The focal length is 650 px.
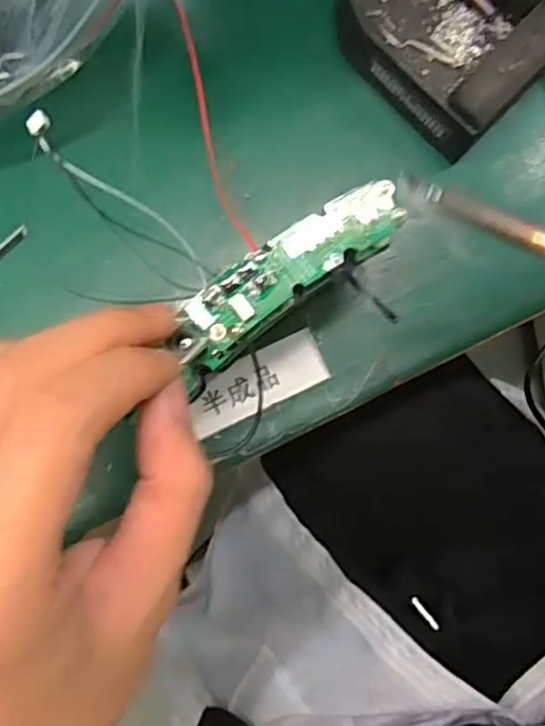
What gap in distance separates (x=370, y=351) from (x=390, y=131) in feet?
0.36

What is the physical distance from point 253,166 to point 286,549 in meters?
0.28

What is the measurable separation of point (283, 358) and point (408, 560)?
0.18 metres

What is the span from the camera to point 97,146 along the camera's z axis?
1.017ft

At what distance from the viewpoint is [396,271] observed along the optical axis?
1.000 feet

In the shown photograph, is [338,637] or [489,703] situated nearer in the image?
[489,703]

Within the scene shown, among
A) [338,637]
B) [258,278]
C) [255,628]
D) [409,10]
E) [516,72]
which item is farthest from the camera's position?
[255,628]

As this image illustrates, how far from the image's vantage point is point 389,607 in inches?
15.85

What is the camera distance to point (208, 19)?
0.31 metres

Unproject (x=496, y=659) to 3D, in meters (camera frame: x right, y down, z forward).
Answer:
(0.131, 0.172, 0.381)

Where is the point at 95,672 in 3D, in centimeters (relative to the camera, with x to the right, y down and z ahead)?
(-4.5, 7.8, 17.1)

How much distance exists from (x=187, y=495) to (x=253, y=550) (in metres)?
0.33

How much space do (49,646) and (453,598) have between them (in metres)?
0.29

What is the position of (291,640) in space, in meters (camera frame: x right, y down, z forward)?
(0.014, 0.187, 0.449)

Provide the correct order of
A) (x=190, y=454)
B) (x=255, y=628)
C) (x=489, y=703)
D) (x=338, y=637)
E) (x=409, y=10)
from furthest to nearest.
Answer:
(x=255, y=628), (x=338, y=637), (x=489, y=703), (x=409, y=10), (x=190, y=454)

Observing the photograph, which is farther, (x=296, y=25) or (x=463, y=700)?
(x=463, y=700)

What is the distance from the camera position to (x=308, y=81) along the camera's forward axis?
0.32 metres

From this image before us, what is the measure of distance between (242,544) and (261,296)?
33.1 cm

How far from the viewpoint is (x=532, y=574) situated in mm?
393

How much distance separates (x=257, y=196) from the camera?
307 millimetres

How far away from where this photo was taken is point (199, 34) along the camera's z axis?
1.023 feet

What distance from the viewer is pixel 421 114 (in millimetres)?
296

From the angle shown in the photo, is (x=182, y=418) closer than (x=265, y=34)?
Yes
